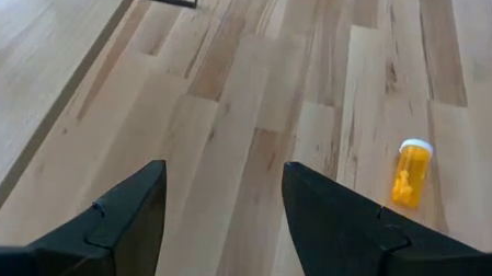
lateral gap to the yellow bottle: Right 199 mm
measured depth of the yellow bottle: 338 mm
